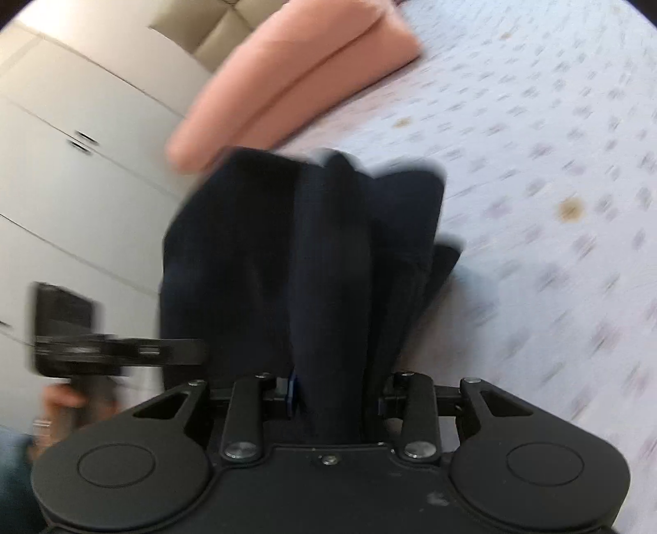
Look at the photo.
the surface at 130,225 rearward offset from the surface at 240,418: 1.098 m.
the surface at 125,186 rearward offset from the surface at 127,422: 1.111 m.
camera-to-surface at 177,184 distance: 1.381 m.
